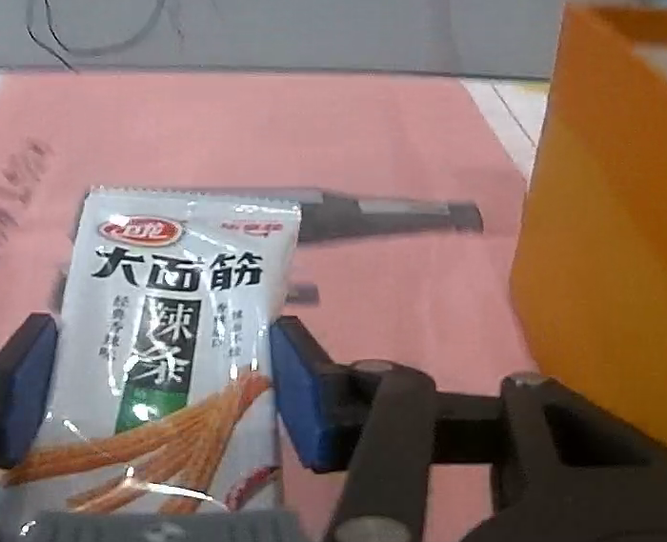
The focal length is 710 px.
For the pink mat at 385,131 versus the white spicy-strip packet at 176,312, the deeper object is the pink mat.
The distance from the camera to point 92,371 is five inches.
The actual distance between the white spicy-strip packet at 176,312 and the pink mat at 385,131 is close to ten inches.
In this photo, of point 498,291 and point 131,469, the one closer to the camera is point 131,469.
